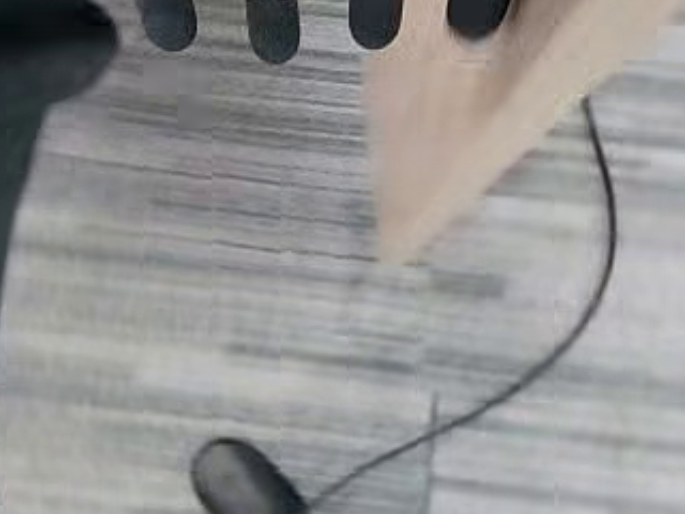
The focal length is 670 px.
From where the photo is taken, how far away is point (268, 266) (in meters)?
0.62

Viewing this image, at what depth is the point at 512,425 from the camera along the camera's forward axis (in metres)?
0.63

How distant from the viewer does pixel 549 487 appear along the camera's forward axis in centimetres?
63.0

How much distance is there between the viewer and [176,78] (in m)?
0.62

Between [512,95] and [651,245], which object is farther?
[651,245]

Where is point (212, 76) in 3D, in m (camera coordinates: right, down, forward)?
(-0.123, -0.173, 0.622)

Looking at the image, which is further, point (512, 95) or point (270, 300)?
point (270, 300)

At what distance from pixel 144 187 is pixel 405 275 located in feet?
0.83

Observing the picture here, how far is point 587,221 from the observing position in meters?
0.65

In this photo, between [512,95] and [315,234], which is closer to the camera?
[512,95]

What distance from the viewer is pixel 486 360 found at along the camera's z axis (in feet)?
2.07

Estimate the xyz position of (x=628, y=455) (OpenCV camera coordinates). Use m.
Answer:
(0.240, 0.166, 0.638)

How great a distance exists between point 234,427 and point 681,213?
444mm

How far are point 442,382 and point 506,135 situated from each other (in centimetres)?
47.6

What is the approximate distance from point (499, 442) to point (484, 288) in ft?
0.43

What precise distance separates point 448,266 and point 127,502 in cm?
35.3

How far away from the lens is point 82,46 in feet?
0.21

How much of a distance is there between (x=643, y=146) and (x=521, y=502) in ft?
1.10

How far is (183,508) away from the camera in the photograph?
1.968 feet

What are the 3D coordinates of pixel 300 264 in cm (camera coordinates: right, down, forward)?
(-3.9, 0.6, 62.1)

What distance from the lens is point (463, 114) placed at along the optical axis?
186 millimetres
